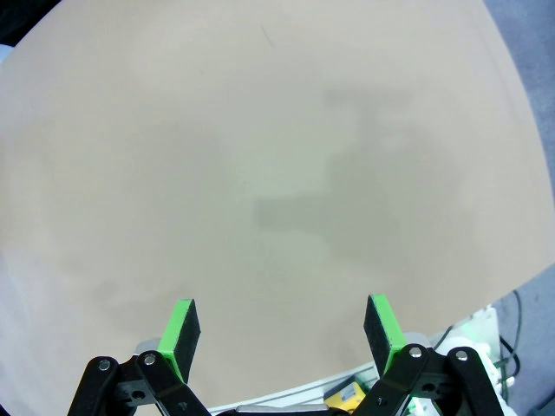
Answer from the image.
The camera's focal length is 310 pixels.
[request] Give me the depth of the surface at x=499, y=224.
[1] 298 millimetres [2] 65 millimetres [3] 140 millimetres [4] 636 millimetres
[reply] [1]
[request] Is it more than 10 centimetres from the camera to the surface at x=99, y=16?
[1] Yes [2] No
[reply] [1]
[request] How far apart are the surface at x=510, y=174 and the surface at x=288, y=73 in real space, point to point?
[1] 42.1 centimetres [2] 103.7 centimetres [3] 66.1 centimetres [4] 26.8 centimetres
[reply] [4]
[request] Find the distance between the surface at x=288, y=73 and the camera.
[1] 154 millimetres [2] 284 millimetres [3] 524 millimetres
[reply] [2]
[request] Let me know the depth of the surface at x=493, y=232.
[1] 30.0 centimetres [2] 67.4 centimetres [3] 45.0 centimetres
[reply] [1]
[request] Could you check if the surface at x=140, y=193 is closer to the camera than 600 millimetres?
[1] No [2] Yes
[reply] [2]
